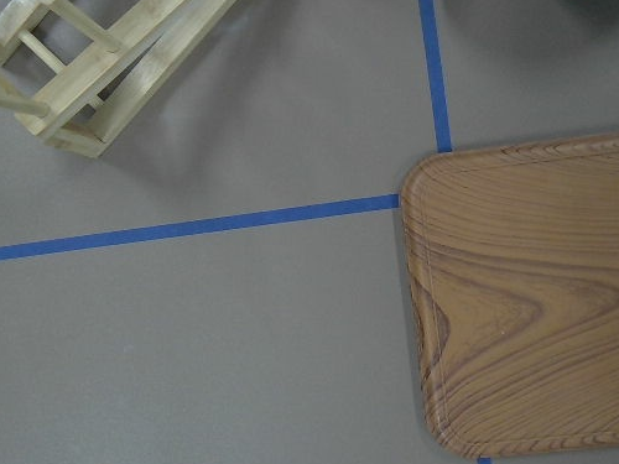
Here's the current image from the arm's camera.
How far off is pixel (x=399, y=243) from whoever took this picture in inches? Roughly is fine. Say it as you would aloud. Sixteen inches.
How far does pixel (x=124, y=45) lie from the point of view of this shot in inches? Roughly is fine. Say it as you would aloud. Thirteen inches.
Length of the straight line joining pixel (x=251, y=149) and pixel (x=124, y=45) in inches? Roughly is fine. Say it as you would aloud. Five inches.
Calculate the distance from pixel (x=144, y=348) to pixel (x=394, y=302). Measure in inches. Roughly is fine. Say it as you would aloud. Seven inches.
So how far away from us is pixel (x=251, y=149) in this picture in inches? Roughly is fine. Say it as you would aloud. Sixteen inches.
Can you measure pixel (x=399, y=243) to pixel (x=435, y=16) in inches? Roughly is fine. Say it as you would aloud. Six inches.
